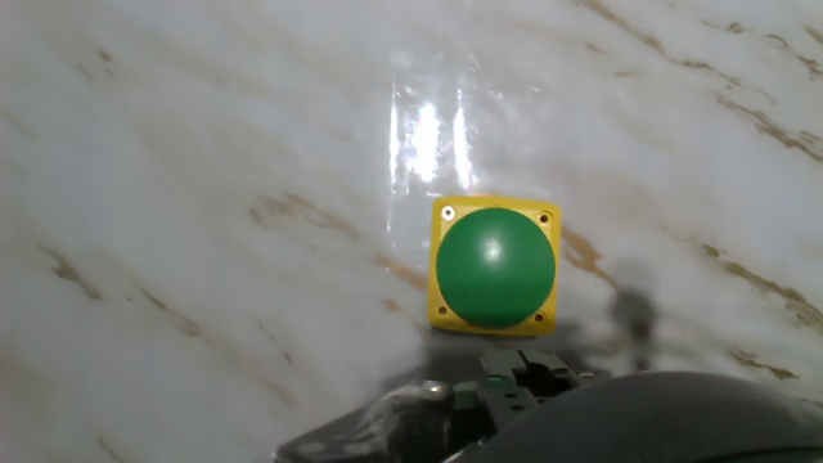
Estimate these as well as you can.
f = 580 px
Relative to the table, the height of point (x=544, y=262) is eight centimetres.
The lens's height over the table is thirty-eight centimetres.
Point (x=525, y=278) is eight centimetres above the table.
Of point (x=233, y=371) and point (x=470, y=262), point (x=233, y=371) is lower.
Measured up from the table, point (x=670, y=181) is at zero centimetres.
